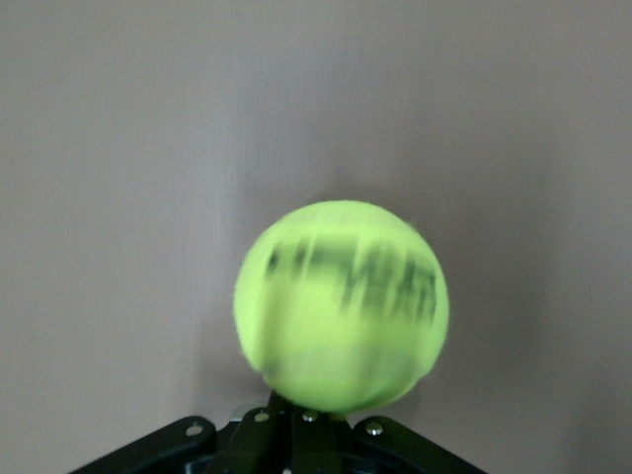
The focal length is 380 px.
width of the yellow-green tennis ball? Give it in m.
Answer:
My estimate is 0.068 metres.
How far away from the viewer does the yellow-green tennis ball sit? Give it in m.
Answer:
About 0.113 metres from the camera.
